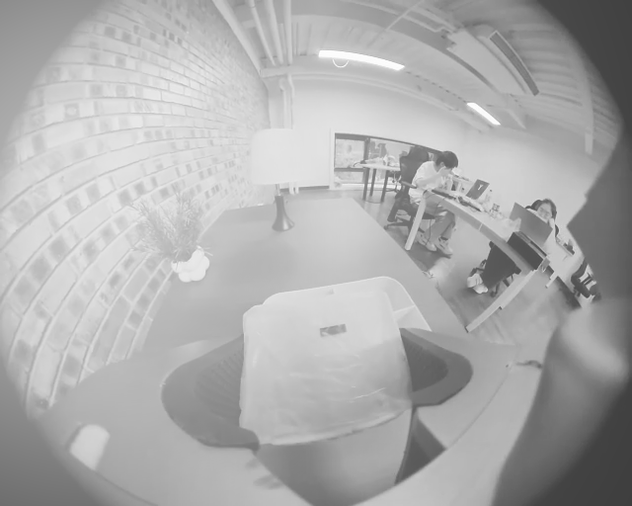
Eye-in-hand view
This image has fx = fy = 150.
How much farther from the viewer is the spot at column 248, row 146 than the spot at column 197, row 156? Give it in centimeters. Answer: 81
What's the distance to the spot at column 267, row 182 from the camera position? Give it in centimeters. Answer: 43
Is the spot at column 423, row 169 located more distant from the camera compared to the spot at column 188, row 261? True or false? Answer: true
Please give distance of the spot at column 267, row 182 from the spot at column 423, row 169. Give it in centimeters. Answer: 184
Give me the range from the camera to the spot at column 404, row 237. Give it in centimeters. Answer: 196
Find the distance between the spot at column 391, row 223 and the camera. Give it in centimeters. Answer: 208
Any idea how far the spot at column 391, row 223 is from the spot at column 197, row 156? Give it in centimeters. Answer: 231
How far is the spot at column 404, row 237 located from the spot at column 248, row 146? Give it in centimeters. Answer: 235
